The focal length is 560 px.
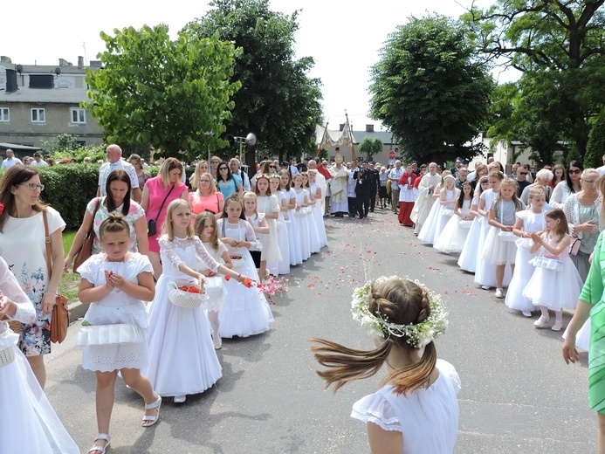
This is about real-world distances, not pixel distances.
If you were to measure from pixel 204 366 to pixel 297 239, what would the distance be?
7.26 meters

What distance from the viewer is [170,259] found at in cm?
523

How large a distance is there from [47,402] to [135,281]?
3.40 feet

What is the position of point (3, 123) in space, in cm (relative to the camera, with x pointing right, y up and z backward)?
(-2996, 1035, -5584)

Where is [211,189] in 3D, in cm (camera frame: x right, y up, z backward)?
(-141, 59, -868)

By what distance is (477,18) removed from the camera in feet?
100

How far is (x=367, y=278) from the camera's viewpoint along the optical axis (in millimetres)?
10555

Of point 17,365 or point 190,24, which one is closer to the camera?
point 17,365

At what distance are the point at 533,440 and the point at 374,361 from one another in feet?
9.35

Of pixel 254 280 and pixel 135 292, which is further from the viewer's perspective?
pixel 254 280

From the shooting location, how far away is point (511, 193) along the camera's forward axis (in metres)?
9.49

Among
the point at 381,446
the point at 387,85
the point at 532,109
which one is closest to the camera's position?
the point at 381,446

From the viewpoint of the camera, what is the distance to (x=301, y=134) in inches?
1345

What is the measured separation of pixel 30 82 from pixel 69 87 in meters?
3.97

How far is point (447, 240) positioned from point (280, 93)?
61.4 ft

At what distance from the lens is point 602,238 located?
10.8 ft

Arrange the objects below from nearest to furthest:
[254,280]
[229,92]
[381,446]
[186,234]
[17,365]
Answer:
[381,446] → [17,365] → [186,234] → [254,280] → [229,92]

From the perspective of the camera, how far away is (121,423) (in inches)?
178

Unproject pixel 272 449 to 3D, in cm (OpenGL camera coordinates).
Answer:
(-22, -165, -415)

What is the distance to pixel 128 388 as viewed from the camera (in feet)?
17.3

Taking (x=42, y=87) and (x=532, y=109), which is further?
(x=42, y=87)

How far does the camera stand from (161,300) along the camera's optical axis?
5.18 m

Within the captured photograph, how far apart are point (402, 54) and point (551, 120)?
31.7ft
